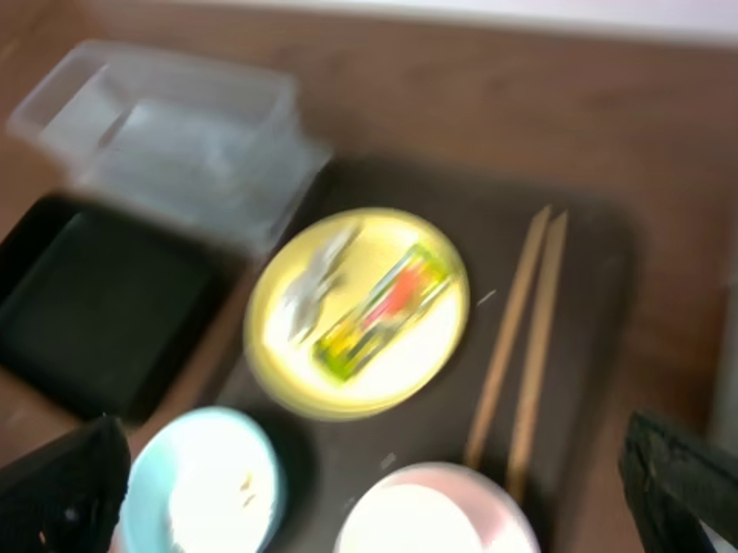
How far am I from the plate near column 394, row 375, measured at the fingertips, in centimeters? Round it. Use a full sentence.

The straight-line distance between the gripper tips and the plate near column 394, row 375 is 31cm.

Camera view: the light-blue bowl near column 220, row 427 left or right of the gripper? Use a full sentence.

The side of the gripper that the light-blue bowl near column 220, row 427 is on is the left.

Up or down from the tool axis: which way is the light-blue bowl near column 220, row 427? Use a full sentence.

In gripper coordinates, pointing straight at the light-blue bowl near column 220, row 427 requires the gripper to move down.

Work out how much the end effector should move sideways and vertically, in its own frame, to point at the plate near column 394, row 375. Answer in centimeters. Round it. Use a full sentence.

Aligning the claw with the plate near column 394, row 375 in gripper coordinates takes 2cm right and 17cm down.

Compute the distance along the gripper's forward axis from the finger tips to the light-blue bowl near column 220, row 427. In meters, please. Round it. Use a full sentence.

Depth-wise, along the approach, the light-blue bowl near column 220, row 427 lies in front of the fingers by 0.23m.

